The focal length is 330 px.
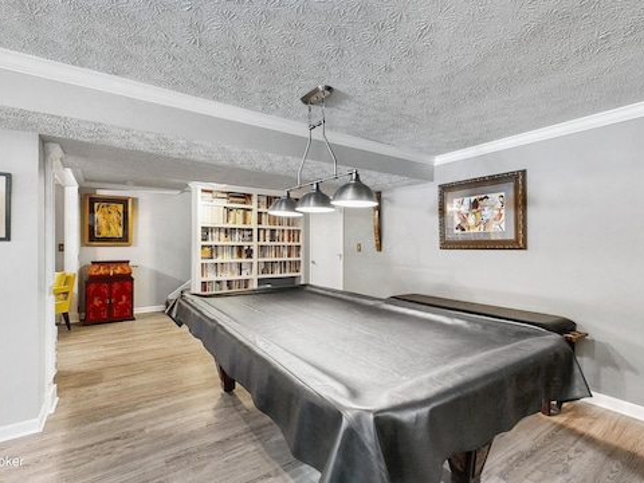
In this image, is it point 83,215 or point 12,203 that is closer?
point 12,203

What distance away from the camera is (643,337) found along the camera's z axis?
7.66ft

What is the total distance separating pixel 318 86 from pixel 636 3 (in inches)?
60.0

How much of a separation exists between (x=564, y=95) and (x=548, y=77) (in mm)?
374

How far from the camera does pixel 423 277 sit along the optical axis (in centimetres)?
395

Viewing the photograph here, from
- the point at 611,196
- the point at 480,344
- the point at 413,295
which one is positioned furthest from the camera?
the point at 413,295

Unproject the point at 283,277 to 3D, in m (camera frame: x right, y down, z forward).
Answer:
(-0.71, 0.68, 6.23)

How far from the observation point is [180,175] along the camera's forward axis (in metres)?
4.14

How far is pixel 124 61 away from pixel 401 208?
3261 millimetres

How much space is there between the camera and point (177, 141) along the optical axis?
2366 millimetres

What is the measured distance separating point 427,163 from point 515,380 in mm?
2838

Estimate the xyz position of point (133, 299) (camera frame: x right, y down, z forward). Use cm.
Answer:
(-309, 96, 544)

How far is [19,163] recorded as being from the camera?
215 centimetres

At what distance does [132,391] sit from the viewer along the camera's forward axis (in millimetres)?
2783

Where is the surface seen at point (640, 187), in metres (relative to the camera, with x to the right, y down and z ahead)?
(2.31, -0.39, 2.35)

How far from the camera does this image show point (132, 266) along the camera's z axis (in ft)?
18.6

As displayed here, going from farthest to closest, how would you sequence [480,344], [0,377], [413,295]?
[413,295]
[0,377]
[480,344]

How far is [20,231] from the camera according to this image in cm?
215

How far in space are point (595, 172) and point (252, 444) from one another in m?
3.21

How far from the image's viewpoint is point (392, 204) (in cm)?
438

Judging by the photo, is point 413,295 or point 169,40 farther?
point 413,295

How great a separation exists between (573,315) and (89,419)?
3.78 m

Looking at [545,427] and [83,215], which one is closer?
[545,427]
